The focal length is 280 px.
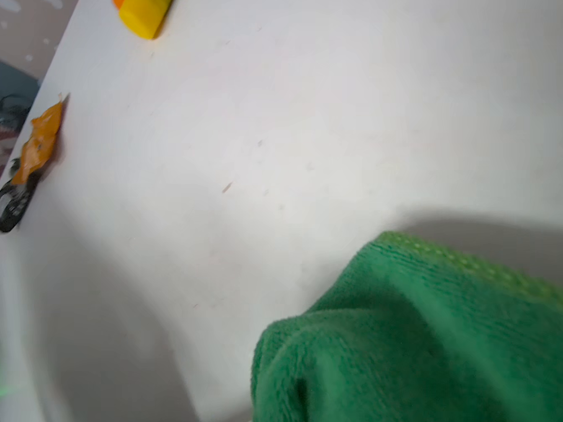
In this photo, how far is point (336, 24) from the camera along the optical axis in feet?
0.462

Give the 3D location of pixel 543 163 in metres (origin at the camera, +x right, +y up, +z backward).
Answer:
(0.083, 0.014, -0.087)

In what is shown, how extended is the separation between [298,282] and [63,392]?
0.204 m

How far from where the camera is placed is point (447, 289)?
0.071 m

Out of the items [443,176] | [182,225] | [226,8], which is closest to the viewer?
[443,176]

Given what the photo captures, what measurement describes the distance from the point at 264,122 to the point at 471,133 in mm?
95

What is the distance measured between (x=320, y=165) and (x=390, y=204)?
0.036 metres

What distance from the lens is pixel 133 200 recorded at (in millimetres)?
204

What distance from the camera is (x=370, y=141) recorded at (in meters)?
0.118

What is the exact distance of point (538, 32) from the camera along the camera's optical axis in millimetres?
96

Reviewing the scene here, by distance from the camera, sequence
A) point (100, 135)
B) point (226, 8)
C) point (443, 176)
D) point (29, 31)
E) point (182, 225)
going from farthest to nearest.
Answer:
1. point (29, 31)
2. point (100, 135)
3. point (226, 8)
4. point (182, 225)
5. point (443, 176)

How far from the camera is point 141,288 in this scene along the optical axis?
0.178m

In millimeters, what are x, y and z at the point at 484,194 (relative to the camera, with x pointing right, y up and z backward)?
(69, 5, -93)

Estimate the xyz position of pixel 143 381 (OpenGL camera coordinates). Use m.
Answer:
(-0.079, -0.091, -0.160)

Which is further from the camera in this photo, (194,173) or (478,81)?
(194,173)

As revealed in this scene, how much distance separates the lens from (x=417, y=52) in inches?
4.57

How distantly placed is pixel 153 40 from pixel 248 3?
104mm

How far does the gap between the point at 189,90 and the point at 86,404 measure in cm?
20.7

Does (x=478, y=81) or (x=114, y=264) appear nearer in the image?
(x=478, y=81)

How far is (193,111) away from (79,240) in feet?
0.479

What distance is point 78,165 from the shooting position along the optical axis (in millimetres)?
268

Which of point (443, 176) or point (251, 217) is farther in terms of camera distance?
point (251, 217)

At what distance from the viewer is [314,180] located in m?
0.128
